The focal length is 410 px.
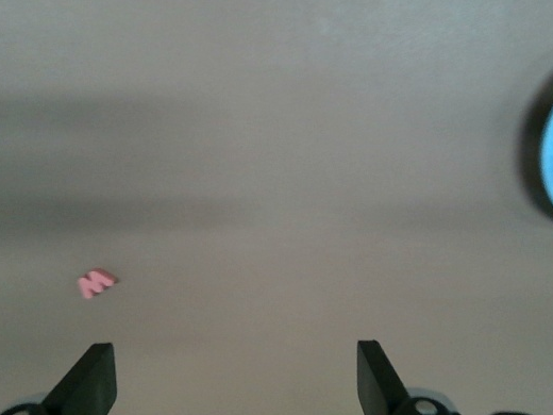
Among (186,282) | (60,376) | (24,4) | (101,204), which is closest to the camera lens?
(24,4)

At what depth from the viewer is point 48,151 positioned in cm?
38.1

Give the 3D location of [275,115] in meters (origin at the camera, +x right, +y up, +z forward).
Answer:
(-0.001, 0.087, 0.386)

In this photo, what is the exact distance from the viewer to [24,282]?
42.5cm

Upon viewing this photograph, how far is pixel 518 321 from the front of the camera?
0.49 meters

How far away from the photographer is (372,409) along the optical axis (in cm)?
13.1

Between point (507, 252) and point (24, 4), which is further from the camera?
point (507, 252)

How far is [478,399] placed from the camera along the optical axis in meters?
0.52

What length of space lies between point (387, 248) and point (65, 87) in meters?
0.35

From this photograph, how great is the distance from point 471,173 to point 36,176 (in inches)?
16.94

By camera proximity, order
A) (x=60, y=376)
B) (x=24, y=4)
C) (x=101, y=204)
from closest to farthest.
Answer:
(x=24, y=4)
(x=101, y=204)
(x=60, y=376)

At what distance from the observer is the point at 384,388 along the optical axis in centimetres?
11.8

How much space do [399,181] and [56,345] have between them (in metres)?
0.41

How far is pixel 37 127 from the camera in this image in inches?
14.66

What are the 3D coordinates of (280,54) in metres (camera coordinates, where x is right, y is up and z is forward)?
(0.003, 0.138, 0.368)

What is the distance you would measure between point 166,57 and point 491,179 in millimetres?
340

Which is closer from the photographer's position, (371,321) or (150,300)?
(150,300)

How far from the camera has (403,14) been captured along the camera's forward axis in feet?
1.20

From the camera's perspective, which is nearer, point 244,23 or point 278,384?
point 244,23

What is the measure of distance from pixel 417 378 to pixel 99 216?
412mm

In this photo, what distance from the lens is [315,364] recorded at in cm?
48.7

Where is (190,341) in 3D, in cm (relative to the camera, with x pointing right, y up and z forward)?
(-9.7, -15.1, 46.4)

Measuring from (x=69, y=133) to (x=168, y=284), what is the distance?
0.18 meters
